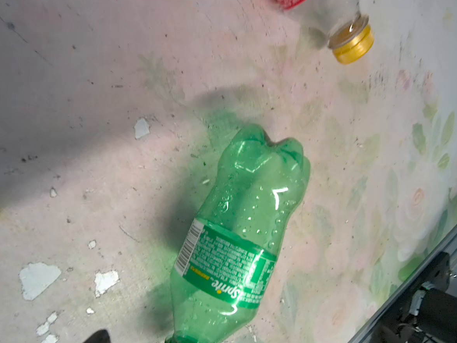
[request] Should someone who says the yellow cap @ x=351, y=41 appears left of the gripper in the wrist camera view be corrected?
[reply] Yes
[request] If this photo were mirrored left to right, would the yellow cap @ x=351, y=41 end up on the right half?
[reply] No
